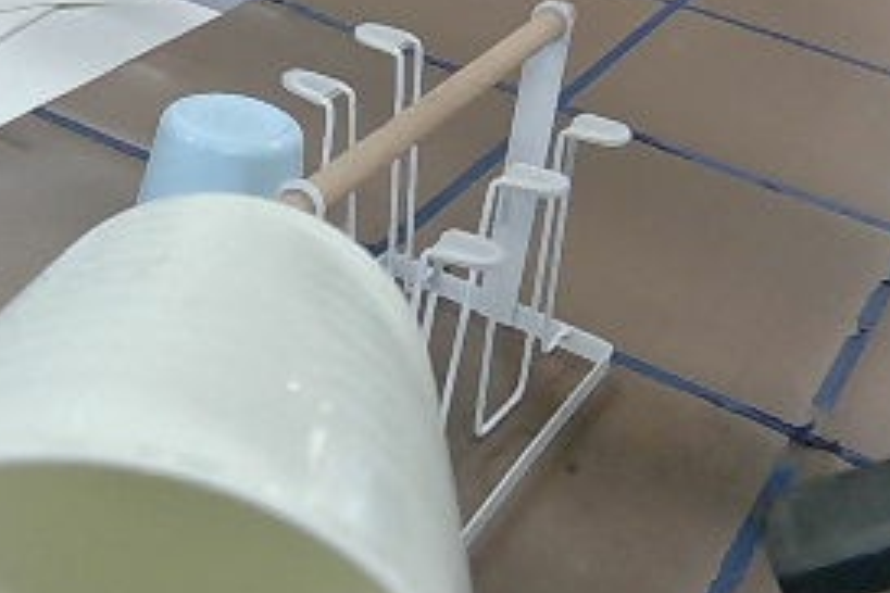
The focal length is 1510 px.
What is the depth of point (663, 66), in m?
1.081
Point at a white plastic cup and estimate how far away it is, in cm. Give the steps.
Position in the image: (229, 144)
Endpoints: (150, 147), (300, 143)
Apparent size = √((300 − 150)² + (147 − 143)²) = 150 px
Actual size ≈ 5.9 cm
Distance from the camera = focal length × actual size / apparent size = 1510 × 5.9 / 150 = 59.4 cm
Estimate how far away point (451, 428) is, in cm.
70.0
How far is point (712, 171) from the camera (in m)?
0.958
